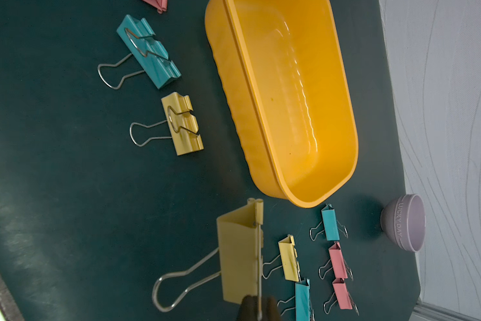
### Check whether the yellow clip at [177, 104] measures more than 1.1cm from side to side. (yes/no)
Yes

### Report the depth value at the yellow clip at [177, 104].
Close to 20.1cm.

